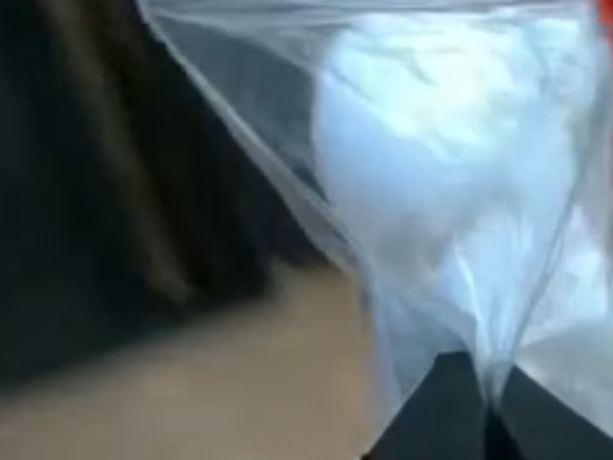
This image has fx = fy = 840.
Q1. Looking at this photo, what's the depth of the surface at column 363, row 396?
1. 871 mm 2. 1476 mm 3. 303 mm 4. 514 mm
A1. 3. 303 mm

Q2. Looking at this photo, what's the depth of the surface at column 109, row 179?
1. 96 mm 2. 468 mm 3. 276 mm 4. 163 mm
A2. 3. 276 mm

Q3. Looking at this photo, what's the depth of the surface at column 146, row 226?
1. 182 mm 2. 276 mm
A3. 2. 276 mm

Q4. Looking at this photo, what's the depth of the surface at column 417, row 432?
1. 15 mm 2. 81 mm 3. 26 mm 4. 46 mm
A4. 2. 81 mm

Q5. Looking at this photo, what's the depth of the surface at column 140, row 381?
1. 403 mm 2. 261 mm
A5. 2. 261 mm

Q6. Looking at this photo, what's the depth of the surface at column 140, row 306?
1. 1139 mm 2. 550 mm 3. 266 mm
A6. 3. 266 mm

